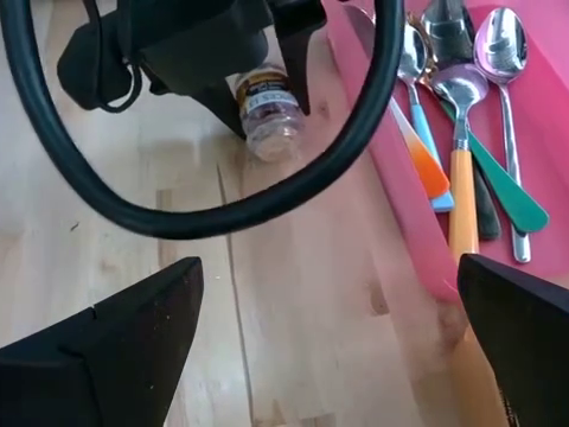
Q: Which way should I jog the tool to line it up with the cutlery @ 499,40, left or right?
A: right
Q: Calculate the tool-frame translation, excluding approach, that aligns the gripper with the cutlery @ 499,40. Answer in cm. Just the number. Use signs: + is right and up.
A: 13.7, 7.4
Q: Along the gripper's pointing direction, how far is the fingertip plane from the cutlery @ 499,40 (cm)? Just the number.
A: 22.0
